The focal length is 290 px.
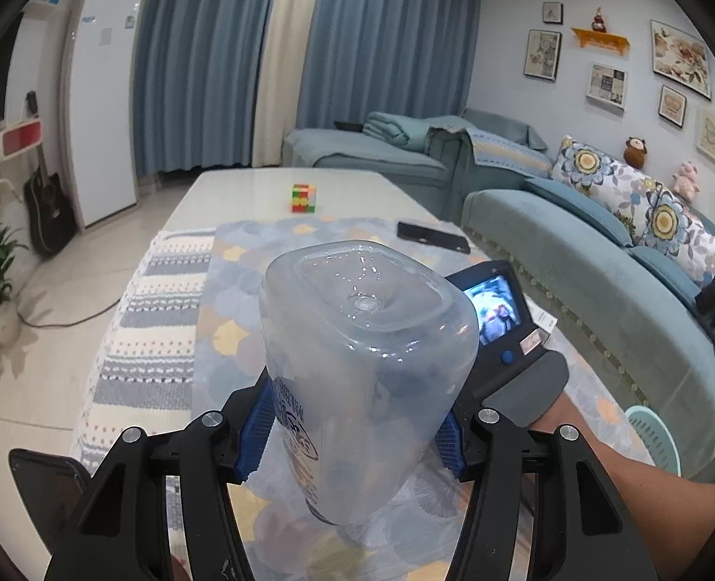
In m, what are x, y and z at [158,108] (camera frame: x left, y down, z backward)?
(1.423, -1.312, -1.384)

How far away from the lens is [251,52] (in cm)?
140.1

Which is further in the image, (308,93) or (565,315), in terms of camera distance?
(308,93)

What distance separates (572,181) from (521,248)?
0.683 metres

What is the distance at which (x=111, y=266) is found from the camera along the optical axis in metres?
0.990

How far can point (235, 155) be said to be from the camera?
184.6 centimetres

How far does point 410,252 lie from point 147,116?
212.0cm

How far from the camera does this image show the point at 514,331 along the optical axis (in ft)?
0.633

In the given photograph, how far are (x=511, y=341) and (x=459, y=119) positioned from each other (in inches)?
82.92

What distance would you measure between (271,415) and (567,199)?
1.527m

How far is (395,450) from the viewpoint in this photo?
0.083 m

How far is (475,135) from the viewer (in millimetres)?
1142

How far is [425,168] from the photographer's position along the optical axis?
1.316m

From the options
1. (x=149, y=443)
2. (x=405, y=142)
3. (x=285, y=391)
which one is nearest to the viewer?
(x=149, y=443)

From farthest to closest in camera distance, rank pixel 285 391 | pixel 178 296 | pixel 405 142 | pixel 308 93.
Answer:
1. pixel 308 93
2. pixel 405 142
3. pixel 178 296
4. pixel 285 391

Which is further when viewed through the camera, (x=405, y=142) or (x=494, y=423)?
(x=405, y=142)

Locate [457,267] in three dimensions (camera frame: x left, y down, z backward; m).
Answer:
(-0.191, -0.044, -0.528)

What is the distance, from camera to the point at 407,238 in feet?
1.939

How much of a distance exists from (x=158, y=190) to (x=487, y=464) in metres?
2.498

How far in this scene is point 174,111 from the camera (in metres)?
1.449

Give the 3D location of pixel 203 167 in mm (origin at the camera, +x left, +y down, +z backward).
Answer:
(1212, -968, -1892)

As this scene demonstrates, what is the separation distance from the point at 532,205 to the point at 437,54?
1864 mm

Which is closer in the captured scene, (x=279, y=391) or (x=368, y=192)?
(x=279, y=391)
